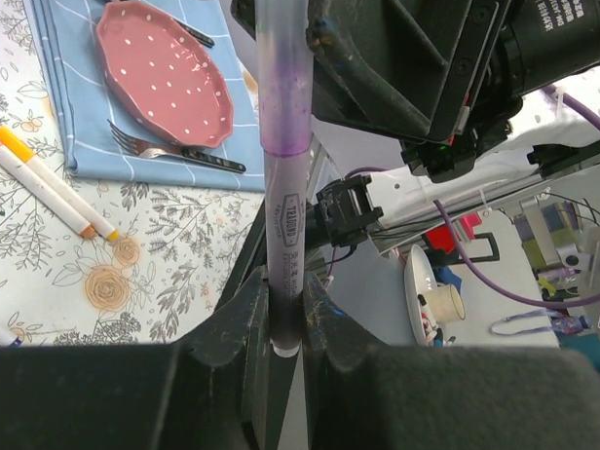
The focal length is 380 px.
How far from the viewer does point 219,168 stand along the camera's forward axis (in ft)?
1.63

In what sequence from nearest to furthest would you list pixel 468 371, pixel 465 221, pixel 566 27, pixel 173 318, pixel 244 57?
pixel 468 371, pixel 566 27, pixel 173 318, pixel 244 57, pixel 465 221

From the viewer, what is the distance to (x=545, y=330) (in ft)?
7.56

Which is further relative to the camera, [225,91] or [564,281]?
[564,281]

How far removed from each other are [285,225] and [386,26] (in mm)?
62

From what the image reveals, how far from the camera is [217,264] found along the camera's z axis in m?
0.44

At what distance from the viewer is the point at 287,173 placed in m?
0.10

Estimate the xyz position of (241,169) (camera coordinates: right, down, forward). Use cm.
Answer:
(-8.3, -7.7, 53.4)

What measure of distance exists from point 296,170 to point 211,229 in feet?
1.22

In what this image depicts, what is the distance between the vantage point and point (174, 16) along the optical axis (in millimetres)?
550

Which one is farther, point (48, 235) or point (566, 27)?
point (48, 235)

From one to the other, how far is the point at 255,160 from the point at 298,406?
1.126 ft

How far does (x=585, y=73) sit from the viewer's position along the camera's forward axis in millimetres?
348

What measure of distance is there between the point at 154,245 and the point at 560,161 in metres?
0.45

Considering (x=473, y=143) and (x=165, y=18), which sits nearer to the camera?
(x=473, y=143)

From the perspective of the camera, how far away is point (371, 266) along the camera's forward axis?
0.82 meters

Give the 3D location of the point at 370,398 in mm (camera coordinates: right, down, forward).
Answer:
(7, 17, 37)

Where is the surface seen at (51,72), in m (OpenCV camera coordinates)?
(-0.232, -0.142, 0.347)

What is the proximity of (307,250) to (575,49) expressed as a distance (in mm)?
423

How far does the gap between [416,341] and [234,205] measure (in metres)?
0.57

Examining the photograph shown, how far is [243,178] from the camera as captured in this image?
0.53 m

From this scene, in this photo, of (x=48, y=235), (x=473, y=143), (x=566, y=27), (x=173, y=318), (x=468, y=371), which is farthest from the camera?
(x=173, y=318)

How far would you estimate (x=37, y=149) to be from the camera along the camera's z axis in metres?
0.32
